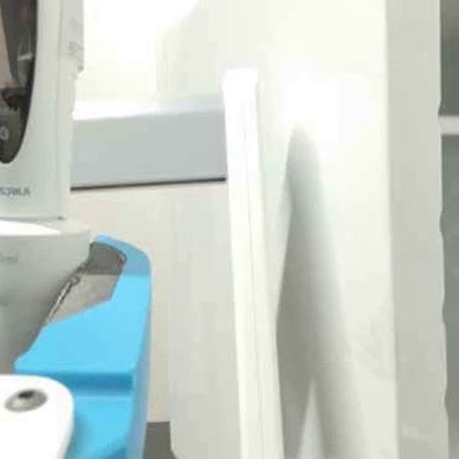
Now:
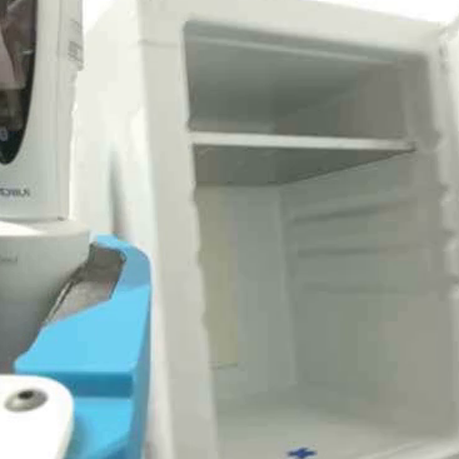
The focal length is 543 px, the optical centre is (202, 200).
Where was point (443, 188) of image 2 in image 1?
out of view
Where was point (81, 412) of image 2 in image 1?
on the gripper
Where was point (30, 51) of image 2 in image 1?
moved
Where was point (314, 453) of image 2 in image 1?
out of view
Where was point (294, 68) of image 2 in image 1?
out of view
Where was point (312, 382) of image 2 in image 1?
out of view
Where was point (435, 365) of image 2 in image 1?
out of view
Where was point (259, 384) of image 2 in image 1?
hidden
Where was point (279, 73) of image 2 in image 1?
out of view
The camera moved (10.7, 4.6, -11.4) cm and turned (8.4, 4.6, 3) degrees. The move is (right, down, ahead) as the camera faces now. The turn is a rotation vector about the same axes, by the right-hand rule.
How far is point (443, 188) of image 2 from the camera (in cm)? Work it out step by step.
In image 1: out of view, so can't triangulate
Depth ≈ 52.6 cm
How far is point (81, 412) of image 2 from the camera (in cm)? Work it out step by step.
In image 1: it moves with the camera, so can't triangulate
Depth ≈ 7.2 cm
